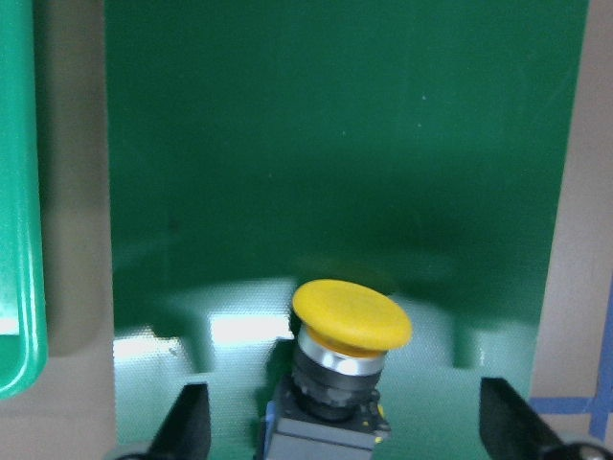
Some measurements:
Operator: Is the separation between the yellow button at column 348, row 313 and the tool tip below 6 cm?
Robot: yep
